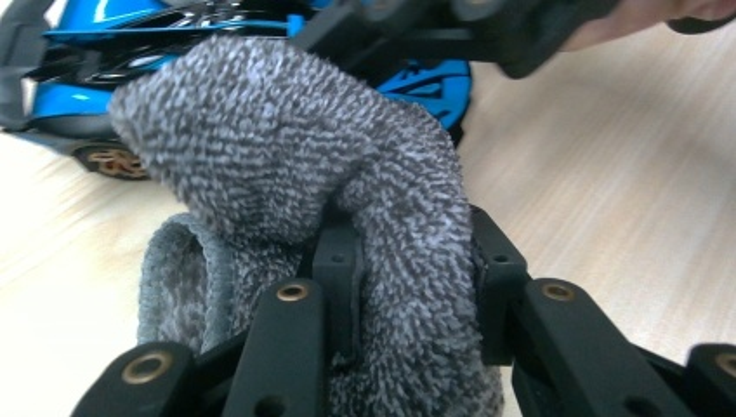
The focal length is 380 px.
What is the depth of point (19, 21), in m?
0.112
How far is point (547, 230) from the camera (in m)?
0.134
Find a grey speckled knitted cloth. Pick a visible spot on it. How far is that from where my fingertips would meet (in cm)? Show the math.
Where the fingertips would meet: pixel (400, 233), depth ≈ 11.4 cm
Grey speckled knitted cloth: pixel (294, 165), depth ≈ 7.2 cm
Ahead = object depth − fingertip depth = 7.2 − 11.4 = -4.2 cm
Right of the fingertips ≈ -2.4 cm
Down from the fingertips ≈ -1.6 cm
Total distance = √(ahead² + right² + down²) = √((-4.2)² + (-2.4)² + (-1.6)²) = 5.1 cm
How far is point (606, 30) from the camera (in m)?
0.092
